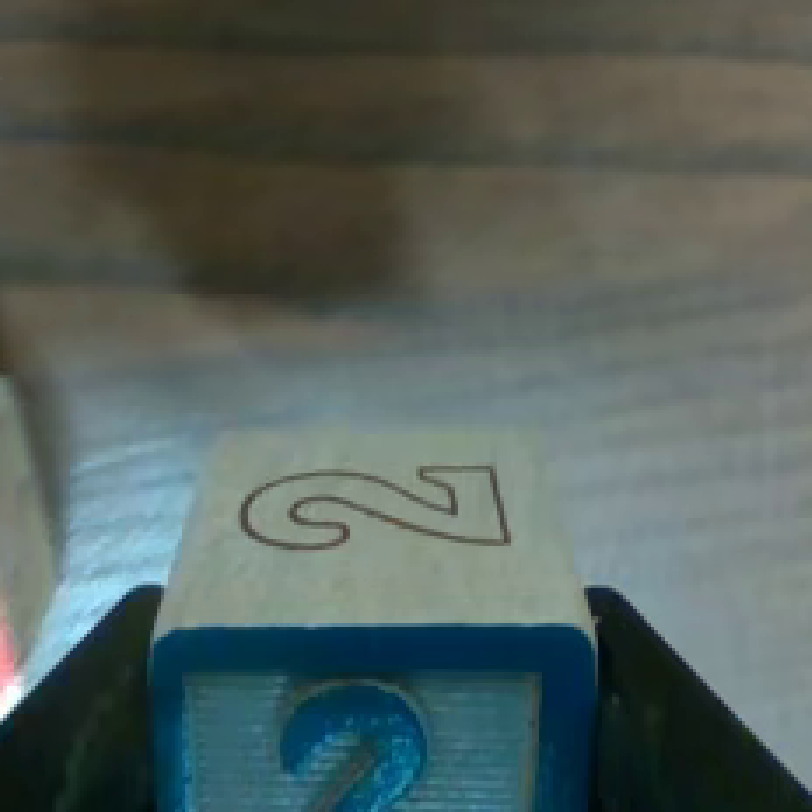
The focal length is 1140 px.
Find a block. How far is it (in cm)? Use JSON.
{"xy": [376, 652], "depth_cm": 7.5}
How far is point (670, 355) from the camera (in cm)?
15.3
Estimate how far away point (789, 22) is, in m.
0.15
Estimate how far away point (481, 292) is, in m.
0.15
